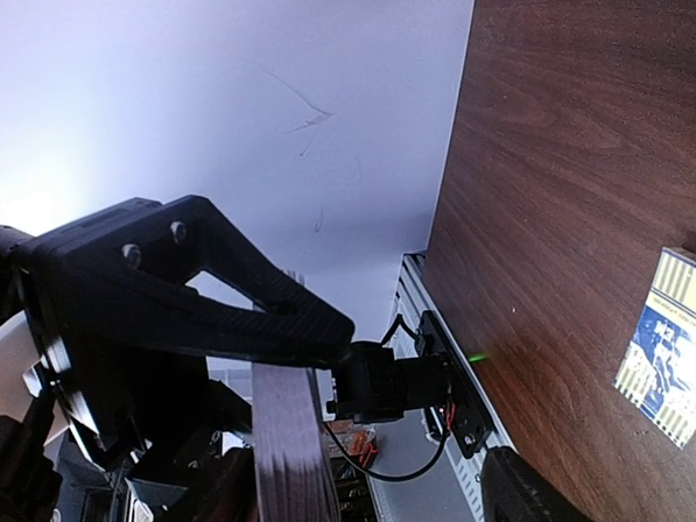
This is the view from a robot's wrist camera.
Which one is closer to the lens, the spot at pixel column 573, row 318 or the spot at pixel column 396, row 307, in this image?
=> The spot at pixel column 573, row 318, it seems.
In this image, is the spot at pixel column 283, row 263 over 30 cm away from the camera? Return a boolean.
=> true
Range to the spot at pixel column 91, row 261? Roughly is fine.
=> Around 9 cm.
Compute the depth of the spot at pixel column 240, row 478 in camera coordinates. Roughly is fine.
=> Looks like 8 cm.
From where this photo was taken, how far away is the spot at pixel column 455, row 346? Roughly is fine.
=> Looks like 45 cm.
Taking 80 cm as the threshold, is the spot at pixel column 441, row 309 beyond it from the camera? Return a boolean.
=> false
